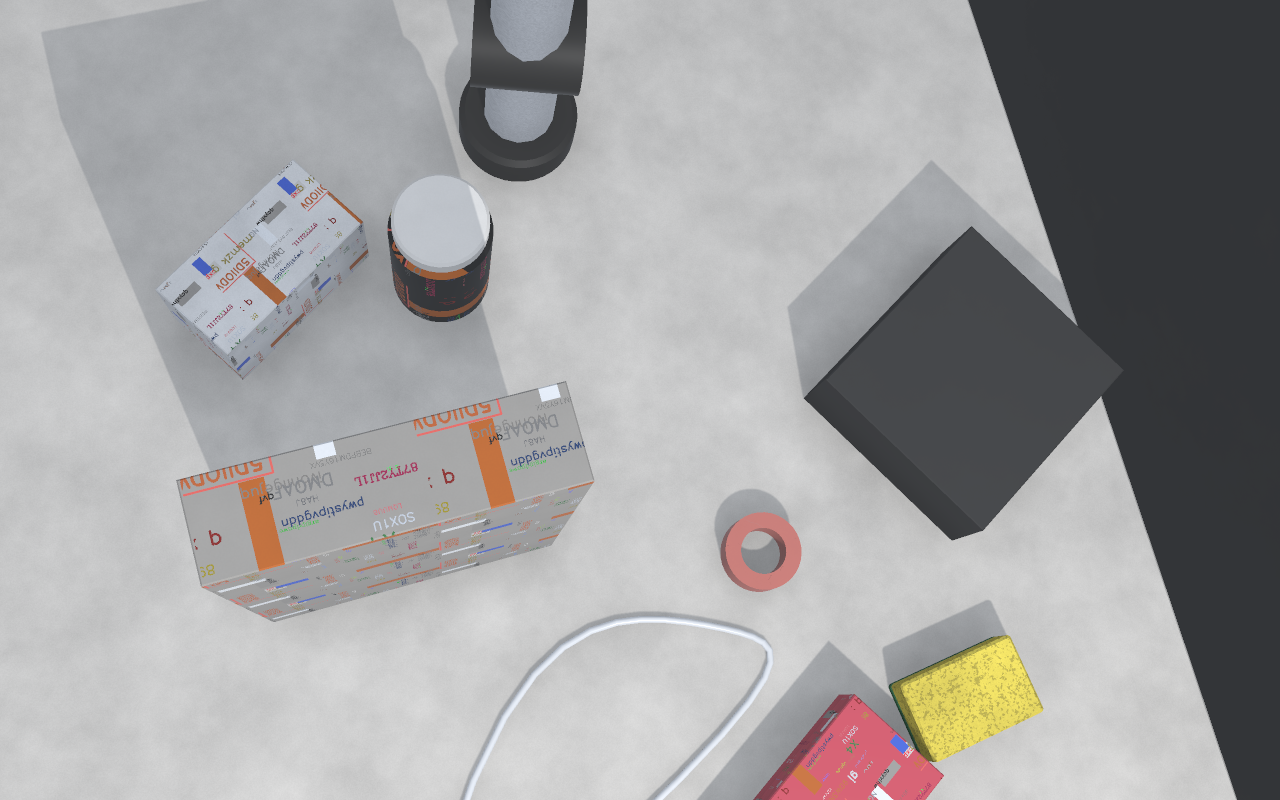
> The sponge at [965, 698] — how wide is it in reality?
6 cm
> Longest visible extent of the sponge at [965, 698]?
9 cm
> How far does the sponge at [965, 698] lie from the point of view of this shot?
95 cm
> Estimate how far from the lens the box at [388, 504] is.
67 cm
